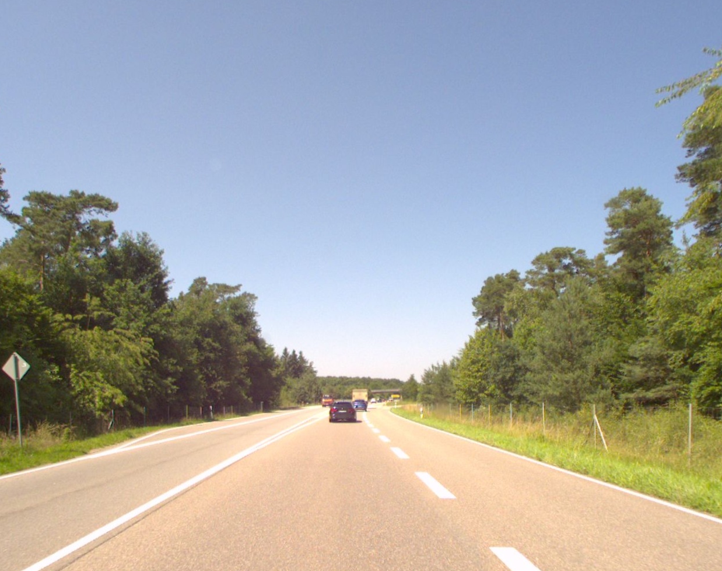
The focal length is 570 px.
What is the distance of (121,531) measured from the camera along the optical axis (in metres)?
6.05

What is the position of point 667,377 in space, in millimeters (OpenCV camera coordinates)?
(18668, 5731, 35500)

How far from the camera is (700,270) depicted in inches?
1361

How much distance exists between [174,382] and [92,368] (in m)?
14.4

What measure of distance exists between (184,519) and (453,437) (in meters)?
17.3

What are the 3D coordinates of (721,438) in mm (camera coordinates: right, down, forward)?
(9622, 4104, 15297)

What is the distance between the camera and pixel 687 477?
32.3 ft

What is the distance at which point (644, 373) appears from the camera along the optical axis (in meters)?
33.9

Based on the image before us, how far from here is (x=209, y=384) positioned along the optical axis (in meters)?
64.9

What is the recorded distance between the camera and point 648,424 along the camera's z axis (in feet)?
69.1

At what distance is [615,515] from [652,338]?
30.8 metres

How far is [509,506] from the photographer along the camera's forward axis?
25.3ft

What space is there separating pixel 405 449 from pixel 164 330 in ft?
89.9

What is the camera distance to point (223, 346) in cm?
6664

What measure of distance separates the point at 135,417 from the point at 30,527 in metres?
33.5

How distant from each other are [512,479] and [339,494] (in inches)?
147

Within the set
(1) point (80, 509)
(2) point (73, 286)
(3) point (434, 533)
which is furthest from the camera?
(2) point (73, 286)

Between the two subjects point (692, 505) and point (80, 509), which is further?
point (692, 505)

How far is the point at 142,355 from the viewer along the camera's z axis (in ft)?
120

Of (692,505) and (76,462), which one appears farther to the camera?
(76,462)

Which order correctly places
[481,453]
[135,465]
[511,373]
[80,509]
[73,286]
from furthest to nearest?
[511,373], [73,286], [481,453], [135,465], [80,509]

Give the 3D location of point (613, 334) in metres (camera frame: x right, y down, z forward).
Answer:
(17.35, 3.59, 40.50)

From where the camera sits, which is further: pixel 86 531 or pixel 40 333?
pixel 40 333
